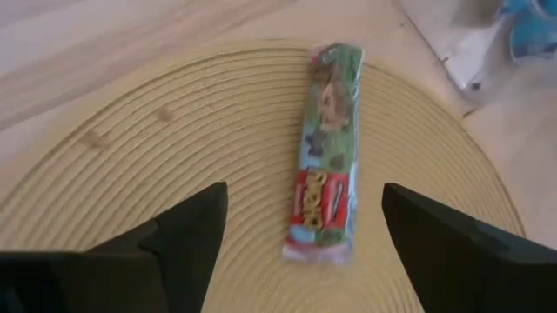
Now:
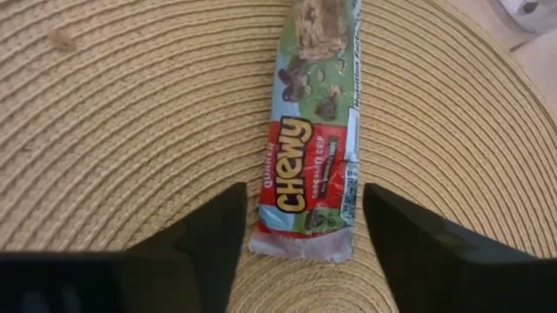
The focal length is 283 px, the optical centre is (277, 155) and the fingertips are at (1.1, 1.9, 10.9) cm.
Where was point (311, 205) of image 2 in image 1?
[326, 225]
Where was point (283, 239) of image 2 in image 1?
[306, 248]
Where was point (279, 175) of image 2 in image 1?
[305, 205]
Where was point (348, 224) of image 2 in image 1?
[350, 239]
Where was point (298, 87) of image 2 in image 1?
[318, 148]
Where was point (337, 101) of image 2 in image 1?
[343, 157]
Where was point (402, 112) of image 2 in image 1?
[386, 160]
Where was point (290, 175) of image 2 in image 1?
[312, 205]
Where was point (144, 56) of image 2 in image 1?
[215, 123]
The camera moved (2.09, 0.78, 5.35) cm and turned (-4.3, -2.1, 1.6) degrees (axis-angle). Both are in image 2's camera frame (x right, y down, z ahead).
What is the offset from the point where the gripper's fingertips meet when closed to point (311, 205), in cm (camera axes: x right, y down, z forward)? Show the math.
In image 1: (326, 225)
Lens distortion: small
Corrected for the turn = (326, 225) rotated by (4.3, 2.1, -1.6) degrees = (338, 202)
Shift in x = 338 - 311 = 27 px
Pixels from centre = 338 - 277 = 61 px
Depth = (focal length · move right - pixels from centre · move ahead) / shift = (283 · 2.09 - 61 · 5.35) / 27 = (591.47 - 326.35) / 27 = 265.12 / 27 = 9.8 cm
Right of the camera = (x - centre x) · depth / focal length = (311 - 277) · 9.8 / 283 = 1.2 cm
Down from the camera = (y - centre y) · depth / focal length = (205 - 155) · 9.8 / 283 = 1.7 cm
Offset = (right, down, depth) - fingertips = (1.2, 1.7, 9.8) - (1.1, 1.9, 10.9) = (0.1, -0.2, -1.1) cm
Between the fingers? yes
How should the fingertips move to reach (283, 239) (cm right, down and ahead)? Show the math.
In image 1: (306, 248)
Lens distortion: small
Corrected for the turn = (306, 248) rotated by (4.3, 2.1, -1.6) degrees = (318, 224)
Shift in x = 318 - 283 = 35 px
Pixels from centre = 318 - 277 = 41 px
Depth = (focal length · move right - pixels from centre · move ahead) / shift = (283 · 2.09 - 41 · 5.35) / 35 = (591.47 - 219.35) / 35 = 372.12 / 35 = 10.6 cm
Right of the camera = (x - centre x) · depth / focal length = (283 - 277) · 10.6 / 283 = 0.2 cm
Down from the camera = (y - centre y) · depth / focal length = (239 - 155) · 10.6 / 283 = 3.1 cm
Offset = (right, down, depth) - fingertips = (0.2, 3.1, 10.6) - (1.1, 1.9, 10.9) = (-0.9, 1.2, -0.3) cm
Between the fingers? maybe
